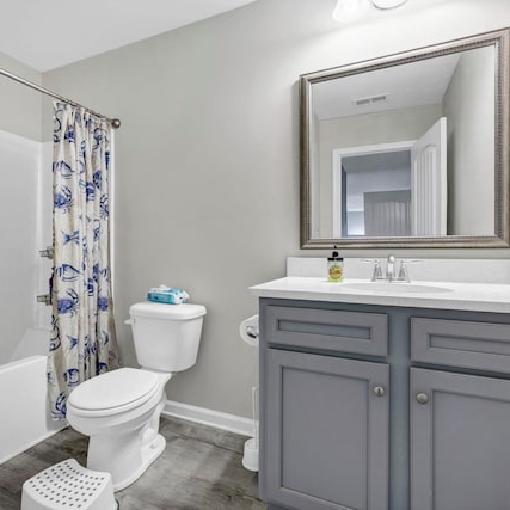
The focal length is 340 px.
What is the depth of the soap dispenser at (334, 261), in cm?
159.5
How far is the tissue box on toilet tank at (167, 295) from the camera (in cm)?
201.6
